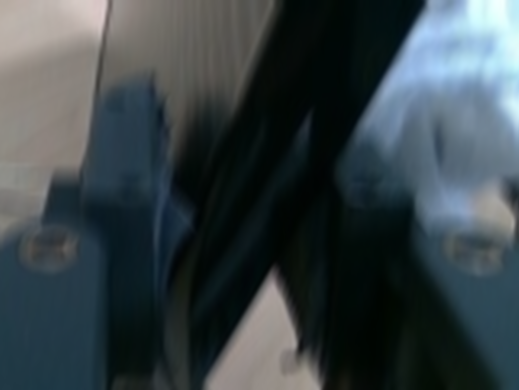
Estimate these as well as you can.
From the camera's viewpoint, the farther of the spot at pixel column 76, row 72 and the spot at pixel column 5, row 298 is the spot at pixel column 76, row 72.
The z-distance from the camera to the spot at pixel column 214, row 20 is 95 mm.
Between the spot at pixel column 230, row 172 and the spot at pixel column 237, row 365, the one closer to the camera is the spot at pixel column 230, row 172.
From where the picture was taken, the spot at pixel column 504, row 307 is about 71 mm away.
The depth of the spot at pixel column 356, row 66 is 71 mm.
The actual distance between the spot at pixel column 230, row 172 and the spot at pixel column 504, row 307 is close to 31 mm.
